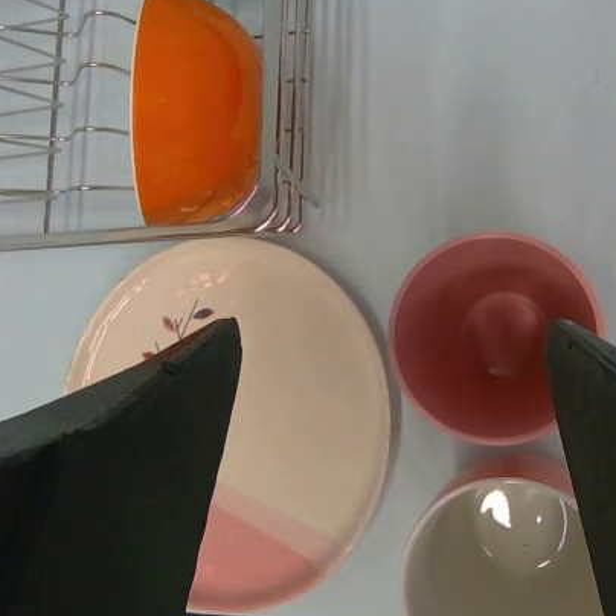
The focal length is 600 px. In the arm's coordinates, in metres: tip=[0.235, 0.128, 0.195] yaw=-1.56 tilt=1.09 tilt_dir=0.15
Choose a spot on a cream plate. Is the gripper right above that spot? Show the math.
Cream plate: at (305, 458)
Spot straight below the gripper: (484, 355)
Offset right in the picture ≈ -0.102 m
Offset up in the picture ≈ -0.055 m
Picture right, in the arm's axes = (cos(yaw), sin(yaw)) = (cos(-1.56), sin(-1.56)) = (0.011, -1.000)
Picture up, in the arm's axes = (-sin(yaw), cos(yaw)) = (1.000, 0.011)
Move = offset right × picture right + offset up × picture up = -0.102 × (0.011, -1.000) + (-0.055) × (1.000, 0.011) = (-0.056, 0.101) m
Target = tip + move = (0.235, 0.128) + (-0.056, 0.101) = (0.179, 0.229) m
Distance to move = √((-0.056)² + 0.101²) = 0.115 m
Lined up (within 0.02 m)? 0.115 ≥ 0.02, so no
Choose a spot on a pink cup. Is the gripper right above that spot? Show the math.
Pink cup: at (474, 308)
Spot straight below the gripper: (484, 355)
Offset right in the picture ≈ -0.005 m
Offset up in the picture ≈ 0.025 m
Picture right, in the arm's axes = (cos(yaw), sin(yaw)) = (cos(-1.56), sin(-1.56)) = (0.011, -1.000)
Picture up, in the arm's axes = (-sin(yaw), cos(yaw)) = (1.000, 0.011)
Move = offset right × picture right + offset up × picture up = -0.005 × (0.011, -1.000) + 0.025 × (1.000, 0.011) = (0.025, 0.005) m
Target = tip + move = (0.235, 0.128) + (0.025, 0.005) = (0.260, 0.133) m
Distance to move = √(0.025² + 0.005²) = 0.025 m
Lined up (within 0.02 m)? 0.025 ≥ 0.02, so no
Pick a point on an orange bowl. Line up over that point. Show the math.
Orange bowl: at (197, 72)
Spot straight below the gripper: (484, 355)
Offset right in the picture ≈ -0.093 m
Offset up in the picture ≈ 0.109 m
Picture right, in the arm's axes = (cos(yaw), sin(yaw)) = (cos(-1.56), sin(-1.56)) = (0.011, -1.000)
Picture up, in the arm's axes = (-sin(yaw), cos(yaw)) = (1.000, 0.011)
Move = offset right × picture right + offset up × picture up = -0.093 × (0.011, -1.000) + 0.109 × (1.000, 0.011) = (0.108, 0.094) m
Target = tip + move = (0.235, 0.128) + (0.108, 0.094) = (0.343, 0.222) m
Distance to move = √(0.108² + 0.094²) = 0.143 m
Lined up to begin with (within 0.02 m)? 0.143 ≥ 0.02, so no
